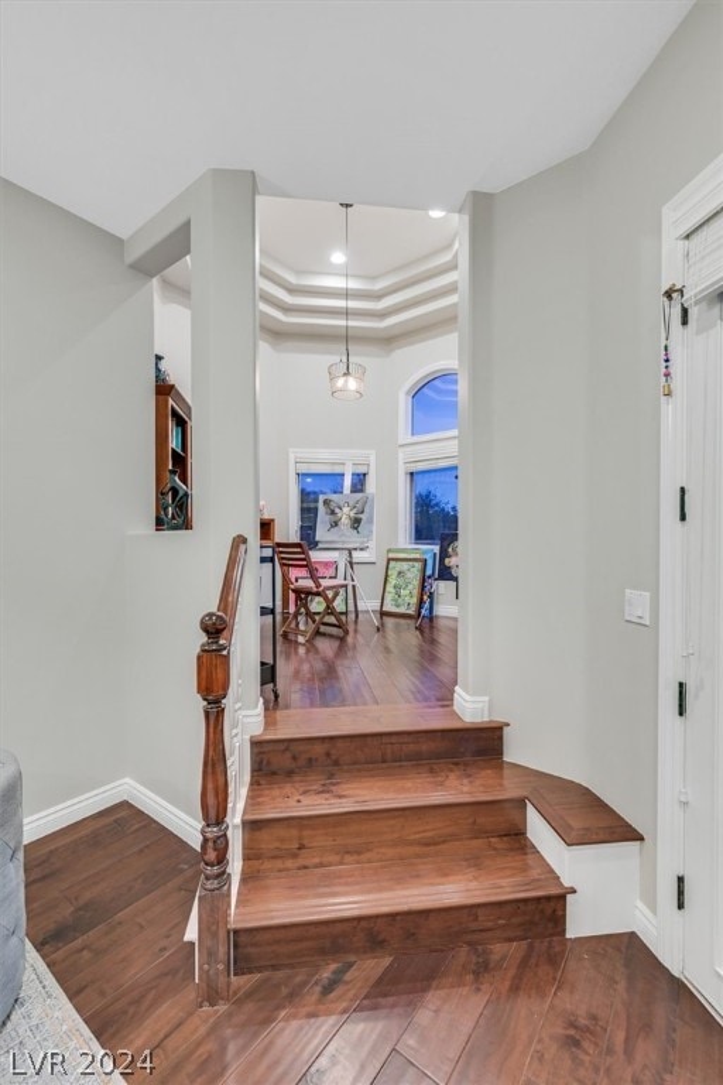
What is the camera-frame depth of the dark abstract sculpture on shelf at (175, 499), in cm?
292.2
